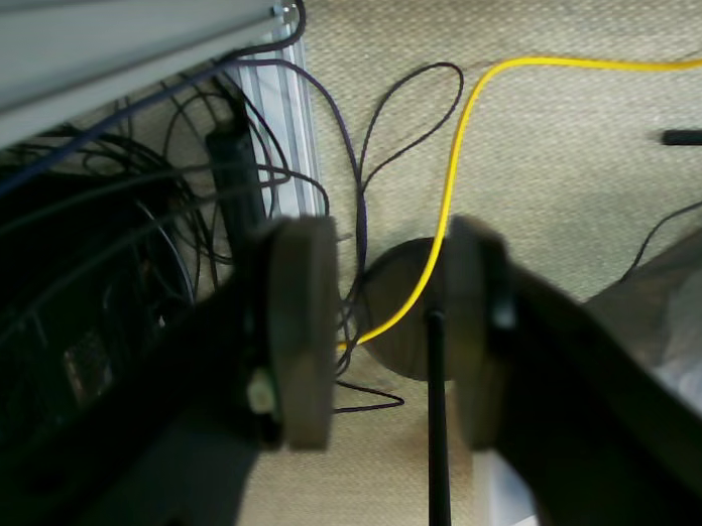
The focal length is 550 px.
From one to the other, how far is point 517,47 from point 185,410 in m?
0.542

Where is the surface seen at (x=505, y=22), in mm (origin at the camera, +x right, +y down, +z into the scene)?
(147, -227, 521)

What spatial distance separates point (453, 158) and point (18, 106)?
1.476ft

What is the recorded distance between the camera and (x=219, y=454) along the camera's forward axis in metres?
0.082

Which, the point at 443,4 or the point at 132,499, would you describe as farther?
the point at 443,4

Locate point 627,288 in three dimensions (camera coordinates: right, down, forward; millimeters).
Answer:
(316, 29, 608)

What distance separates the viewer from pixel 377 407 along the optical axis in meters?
0.791

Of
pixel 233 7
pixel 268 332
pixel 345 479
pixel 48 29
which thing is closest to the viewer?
pixel 268 332

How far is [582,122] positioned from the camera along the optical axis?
1.815 ft

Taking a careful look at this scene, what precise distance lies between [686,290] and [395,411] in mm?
415

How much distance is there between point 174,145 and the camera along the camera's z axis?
2.035 ft

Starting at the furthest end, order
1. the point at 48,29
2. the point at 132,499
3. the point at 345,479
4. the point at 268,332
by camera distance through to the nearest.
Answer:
the point at 345,479
the point at 48,29
the point at 268,332
the point at 132,499

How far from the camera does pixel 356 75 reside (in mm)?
558

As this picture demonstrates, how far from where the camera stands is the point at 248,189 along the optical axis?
0.599m

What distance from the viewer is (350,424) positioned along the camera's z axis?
813 mm

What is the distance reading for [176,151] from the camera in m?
0.624

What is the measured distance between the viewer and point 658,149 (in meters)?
0.556

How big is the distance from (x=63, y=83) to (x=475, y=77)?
41.5 centimetres

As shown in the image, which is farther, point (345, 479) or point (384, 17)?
point (345, 479)

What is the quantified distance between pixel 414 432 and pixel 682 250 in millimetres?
440

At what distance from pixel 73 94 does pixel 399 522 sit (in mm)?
869

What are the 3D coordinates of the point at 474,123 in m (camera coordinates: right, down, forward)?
(0.128, -0.143, 0.568)
